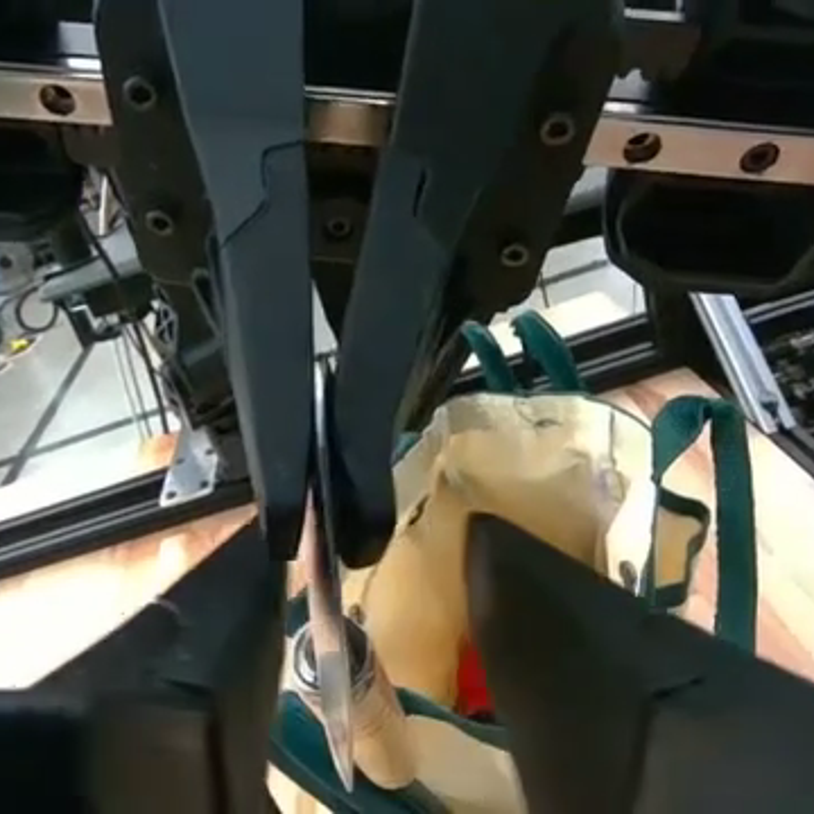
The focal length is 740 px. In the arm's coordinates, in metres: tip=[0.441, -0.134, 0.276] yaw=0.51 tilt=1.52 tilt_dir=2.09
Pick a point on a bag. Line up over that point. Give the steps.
Bag: pixel (543, 460)
Spot straight below the gripper: (379, 541)
Error right in the image ≈ 0.076 m
Error up in the image ≈ 0.254 m
Image right, in the arm's axes = (cos(yaw), sin(yaw)) = (cos(0.51), sin(0.51)) = (0.873, 0.488)
Image up, in the arm's axes = (-sin(yaw), cos(yaw)) = (-0.488, 0.873)
Move = error right × image right + error up × image up = 0.076 × (0.873, 0.488) + 0.254 × (-0.488, 0.873) = (-0.058, 0.259) m
Goal = tip + move = (0.441, -0.134) + (-0.058, 0.259) = (0.383, 0.125) m
Distance to move = √((-0.058)² + 0.259²) = 0.265 m
Lined up already (within 0.02 m)? 0.265 ≥ 0.02, so no
